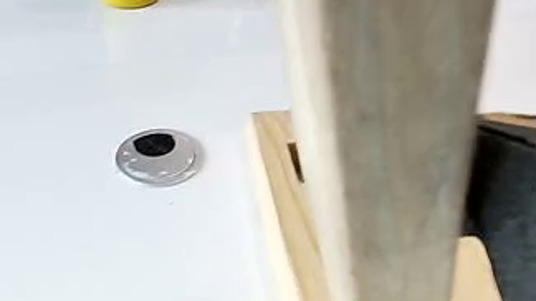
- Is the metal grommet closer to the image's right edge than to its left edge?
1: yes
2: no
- 2: no
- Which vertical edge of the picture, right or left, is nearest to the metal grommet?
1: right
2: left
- 2: left
